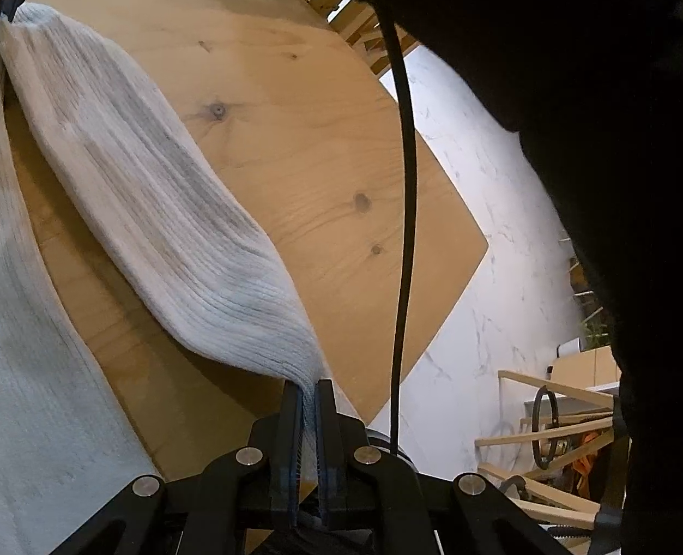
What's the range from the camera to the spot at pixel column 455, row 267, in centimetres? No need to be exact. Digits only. 28
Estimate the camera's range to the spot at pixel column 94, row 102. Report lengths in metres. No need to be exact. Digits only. 0.10
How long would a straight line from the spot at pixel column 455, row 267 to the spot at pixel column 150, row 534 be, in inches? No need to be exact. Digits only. 11
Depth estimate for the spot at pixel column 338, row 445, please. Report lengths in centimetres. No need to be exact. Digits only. 7
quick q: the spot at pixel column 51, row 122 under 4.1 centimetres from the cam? no
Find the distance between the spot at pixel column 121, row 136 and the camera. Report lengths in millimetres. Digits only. 105
